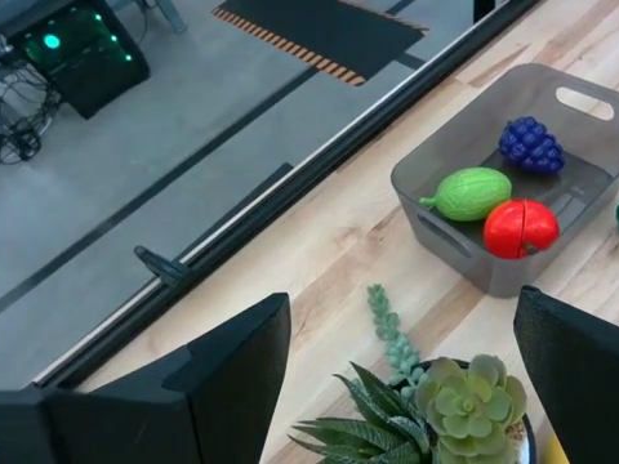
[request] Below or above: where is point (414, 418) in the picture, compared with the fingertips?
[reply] below
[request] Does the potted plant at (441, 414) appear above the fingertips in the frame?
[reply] no
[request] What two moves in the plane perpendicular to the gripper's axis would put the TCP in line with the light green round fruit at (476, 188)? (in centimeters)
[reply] 9.1 cm right, 3.1 cm down
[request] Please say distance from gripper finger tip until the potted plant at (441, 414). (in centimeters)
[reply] 16.6 cm
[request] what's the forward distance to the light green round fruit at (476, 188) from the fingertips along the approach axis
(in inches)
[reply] 10.5 in
